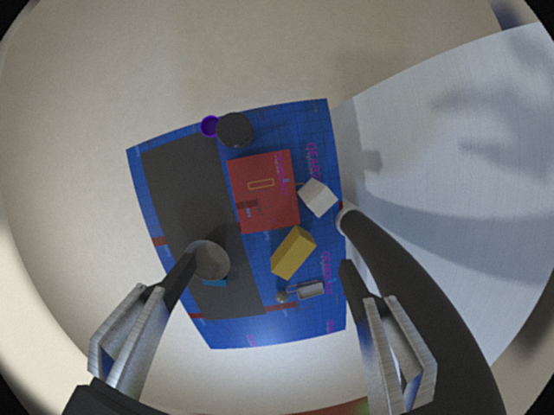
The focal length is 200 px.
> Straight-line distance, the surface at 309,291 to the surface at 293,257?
roughly 210 mm
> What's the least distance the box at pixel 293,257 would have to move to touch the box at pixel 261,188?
roughly 8 mm
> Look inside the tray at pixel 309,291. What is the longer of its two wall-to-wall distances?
roughly 82 mm
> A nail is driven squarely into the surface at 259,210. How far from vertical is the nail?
roughly 0 deg
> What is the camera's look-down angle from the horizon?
roughly 74 deg
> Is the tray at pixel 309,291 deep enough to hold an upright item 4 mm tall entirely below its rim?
yes
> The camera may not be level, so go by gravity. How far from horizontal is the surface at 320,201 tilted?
roughly 1 deg
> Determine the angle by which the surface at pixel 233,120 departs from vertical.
roughly 90 deg
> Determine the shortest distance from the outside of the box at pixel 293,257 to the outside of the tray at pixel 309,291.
roughly 96 mm
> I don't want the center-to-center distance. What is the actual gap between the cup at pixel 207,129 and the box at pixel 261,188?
roughly 66 mm
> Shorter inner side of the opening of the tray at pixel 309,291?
roughly 47 mm
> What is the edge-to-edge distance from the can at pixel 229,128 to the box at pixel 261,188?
roughly 23 mm
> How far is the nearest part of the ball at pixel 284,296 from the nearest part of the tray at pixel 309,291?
roughly 28 mm
